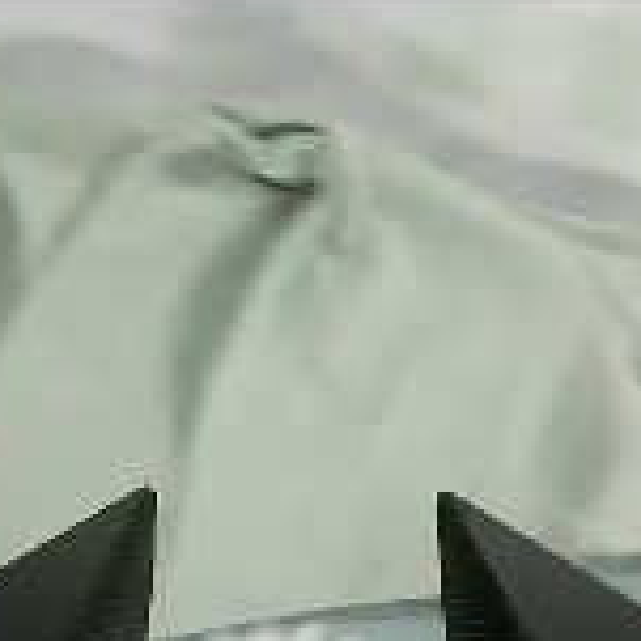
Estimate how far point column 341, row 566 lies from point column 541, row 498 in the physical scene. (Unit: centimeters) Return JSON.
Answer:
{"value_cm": 9.8}
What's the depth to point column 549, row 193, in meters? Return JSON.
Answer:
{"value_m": 0.390}
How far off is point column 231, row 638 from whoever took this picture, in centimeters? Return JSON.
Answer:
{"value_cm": 36.3}
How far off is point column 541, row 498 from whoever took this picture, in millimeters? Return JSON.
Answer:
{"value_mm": 428}
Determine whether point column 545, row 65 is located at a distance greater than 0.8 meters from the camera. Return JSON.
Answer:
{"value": false}
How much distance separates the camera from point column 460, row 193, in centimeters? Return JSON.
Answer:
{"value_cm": 37.0}
